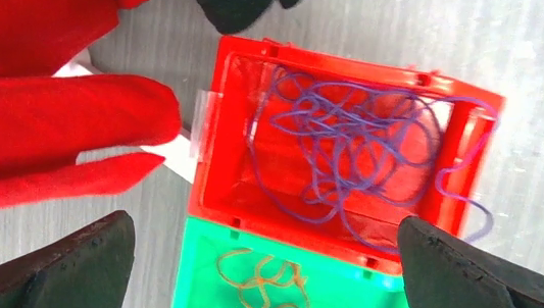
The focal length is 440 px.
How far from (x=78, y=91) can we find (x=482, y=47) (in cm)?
26.2

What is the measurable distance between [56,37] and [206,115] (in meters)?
0.094

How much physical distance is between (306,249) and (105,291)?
0.172m

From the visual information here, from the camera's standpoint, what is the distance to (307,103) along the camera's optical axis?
0.336m

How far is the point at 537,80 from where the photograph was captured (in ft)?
0.992

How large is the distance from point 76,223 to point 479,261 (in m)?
0.395

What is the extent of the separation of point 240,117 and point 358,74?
0.100 m

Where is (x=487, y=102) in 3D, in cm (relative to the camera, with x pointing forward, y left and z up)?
(26.7, -13.0, 3.1)

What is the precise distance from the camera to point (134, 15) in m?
0.366

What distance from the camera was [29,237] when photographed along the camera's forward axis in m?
0.429

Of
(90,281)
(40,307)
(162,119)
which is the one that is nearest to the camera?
(40,307)

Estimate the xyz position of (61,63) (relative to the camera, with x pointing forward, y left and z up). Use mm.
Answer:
(275, 131, 56)

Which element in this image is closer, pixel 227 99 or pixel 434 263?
pixel 434 263

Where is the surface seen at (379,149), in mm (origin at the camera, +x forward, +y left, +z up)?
(331, -80, 3)

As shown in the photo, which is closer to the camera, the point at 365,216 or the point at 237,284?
the point at 365,216

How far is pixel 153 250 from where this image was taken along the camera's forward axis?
0.397 metres

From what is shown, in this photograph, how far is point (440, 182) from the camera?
0.287 m

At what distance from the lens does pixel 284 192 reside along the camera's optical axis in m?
0.353

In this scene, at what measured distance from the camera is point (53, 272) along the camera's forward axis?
0.093 metres

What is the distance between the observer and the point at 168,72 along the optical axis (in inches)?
14.44

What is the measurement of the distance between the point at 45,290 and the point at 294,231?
0.203 metres

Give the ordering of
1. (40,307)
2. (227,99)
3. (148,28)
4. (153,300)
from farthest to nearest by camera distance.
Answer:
(153,300)
(148,28)
(227,99)
(40,307)

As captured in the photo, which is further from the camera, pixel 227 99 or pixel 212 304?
pixel 212 304
